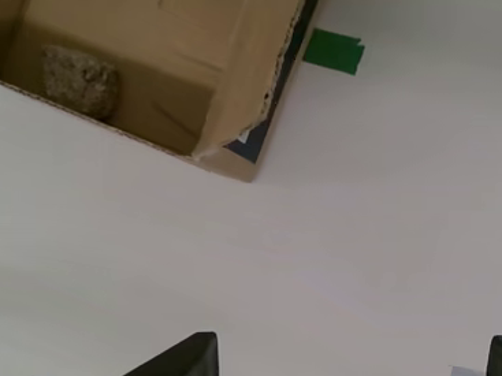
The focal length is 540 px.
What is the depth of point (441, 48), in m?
0.37
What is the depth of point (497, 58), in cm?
36.0
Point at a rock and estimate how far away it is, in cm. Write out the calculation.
Pixel: (81, 82)
Opposite edges: (43, 67), (118, 97)
Apparent size = √((118 - 43)² + (97 - 67)²) = 81 px
Real size ≈ 5.8 cm
Distance = focal length · real size / apparent size = 540 · 5.8 / 81 = 38.7 cm
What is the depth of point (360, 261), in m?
0.38
